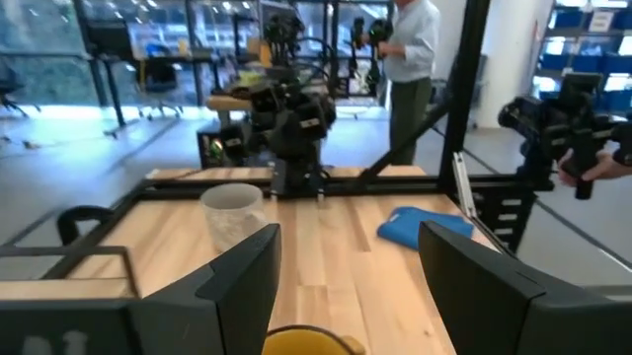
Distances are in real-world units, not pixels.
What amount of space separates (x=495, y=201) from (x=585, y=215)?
235.8 cm

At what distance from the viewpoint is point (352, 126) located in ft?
14.090

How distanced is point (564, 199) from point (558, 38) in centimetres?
239.0

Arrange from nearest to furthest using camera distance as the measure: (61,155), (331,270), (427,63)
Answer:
(331,270) < (427,63) < (61,155)

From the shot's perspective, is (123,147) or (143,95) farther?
(143,95)

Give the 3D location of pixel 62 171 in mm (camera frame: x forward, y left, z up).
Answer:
(3025, 2449, 99)

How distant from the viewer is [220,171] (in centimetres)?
90.1

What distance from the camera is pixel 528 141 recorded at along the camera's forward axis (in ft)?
2.682

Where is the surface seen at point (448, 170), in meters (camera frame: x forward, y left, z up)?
(0.781, -0.318, 0.028)

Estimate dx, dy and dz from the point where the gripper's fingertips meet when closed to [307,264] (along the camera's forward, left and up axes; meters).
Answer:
(0.439, 0.029, -0.124)

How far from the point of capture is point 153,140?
3.834 meters

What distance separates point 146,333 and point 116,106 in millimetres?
5152

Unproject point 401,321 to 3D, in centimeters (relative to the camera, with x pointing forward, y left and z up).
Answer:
(43.8, -11.4, -19.4)

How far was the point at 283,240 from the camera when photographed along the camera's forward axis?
613 millimetres

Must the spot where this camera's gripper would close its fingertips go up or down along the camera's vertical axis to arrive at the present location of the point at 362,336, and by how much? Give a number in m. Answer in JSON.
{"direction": "down", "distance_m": 0.184}

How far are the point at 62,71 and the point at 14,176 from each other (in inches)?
78.35

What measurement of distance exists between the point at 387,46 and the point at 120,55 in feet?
11.208

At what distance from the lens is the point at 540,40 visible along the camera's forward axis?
3.944 metres

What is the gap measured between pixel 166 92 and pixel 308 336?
14.814ft

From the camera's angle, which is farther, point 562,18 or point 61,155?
point 562,18

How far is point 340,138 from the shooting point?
150.06 inches

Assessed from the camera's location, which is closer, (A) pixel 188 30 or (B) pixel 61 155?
(B) pixel 61 155

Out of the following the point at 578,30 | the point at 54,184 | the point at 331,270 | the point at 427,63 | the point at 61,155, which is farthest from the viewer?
the point at 578,30

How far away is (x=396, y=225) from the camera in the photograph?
2.093 ft

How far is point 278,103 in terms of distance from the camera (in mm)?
558

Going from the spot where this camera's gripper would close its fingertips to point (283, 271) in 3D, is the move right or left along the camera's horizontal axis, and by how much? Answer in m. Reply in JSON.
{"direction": "left", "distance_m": 0.068}

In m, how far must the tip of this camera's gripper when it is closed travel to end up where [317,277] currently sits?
0.433
